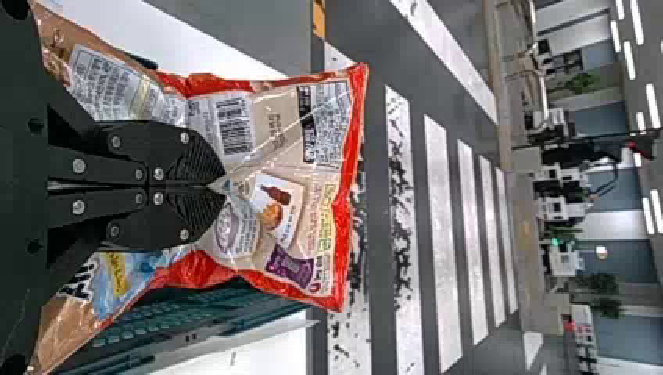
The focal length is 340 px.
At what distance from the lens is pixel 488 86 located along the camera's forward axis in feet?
18.44

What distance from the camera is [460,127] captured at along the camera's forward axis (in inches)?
158.57

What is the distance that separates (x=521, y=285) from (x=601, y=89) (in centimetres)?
1034.9

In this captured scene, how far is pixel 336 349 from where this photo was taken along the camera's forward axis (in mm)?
1764

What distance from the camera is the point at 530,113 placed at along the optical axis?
8.47 metres

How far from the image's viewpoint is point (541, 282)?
6.54 meters

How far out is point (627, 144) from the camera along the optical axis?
15.832ft

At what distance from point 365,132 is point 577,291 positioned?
42.873ft

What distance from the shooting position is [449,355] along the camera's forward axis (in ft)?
9.65

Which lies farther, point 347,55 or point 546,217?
point 546,217

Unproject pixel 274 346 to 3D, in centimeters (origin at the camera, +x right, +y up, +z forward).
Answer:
(-8.3, -23.3, 49.0)

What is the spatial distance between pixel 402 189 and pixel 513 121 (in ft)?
17.29

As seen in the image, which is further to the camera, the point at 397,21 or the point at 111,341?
the point at 397,21

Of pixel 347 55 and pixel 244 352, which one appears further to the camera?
pixel 347 55

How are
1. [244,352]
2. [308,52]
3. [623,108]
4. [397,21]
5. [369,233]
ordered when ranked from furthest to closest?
[623,108]
[397,21]
[369,233]
[308,52]
[244,352]

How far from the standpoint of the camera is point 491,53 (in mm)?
6055

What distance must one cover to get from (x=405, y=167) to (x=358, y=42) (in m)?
1.00

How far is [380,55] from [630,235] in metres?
12.95

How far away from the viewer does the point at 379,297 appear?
2142 mm

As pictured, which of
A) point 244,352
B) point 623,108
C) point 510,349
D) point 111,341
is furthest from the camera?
point 623,108

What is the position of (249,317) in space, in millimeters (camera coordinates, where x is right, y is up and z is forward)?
(-71, -115, 293)

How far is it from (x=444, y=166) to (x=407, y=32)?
1.34m

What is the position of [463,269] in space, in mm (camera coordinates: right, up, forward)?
(1371, -871, 3513)
